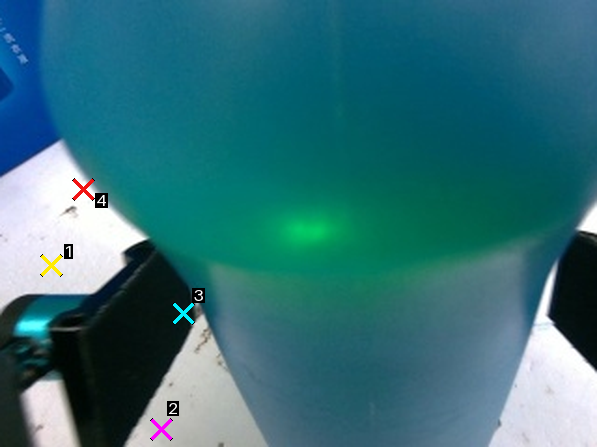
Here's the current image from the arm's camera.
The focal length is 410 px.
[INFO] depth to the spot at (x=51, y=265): 24 centimeters
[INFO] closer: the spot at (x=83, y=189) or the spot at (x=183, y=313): The spot at (x=183, y=313)
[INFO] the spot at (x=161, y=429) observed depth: 17 centimeters
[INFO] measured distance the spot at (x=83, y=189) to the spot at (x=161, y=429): 19 centimeters
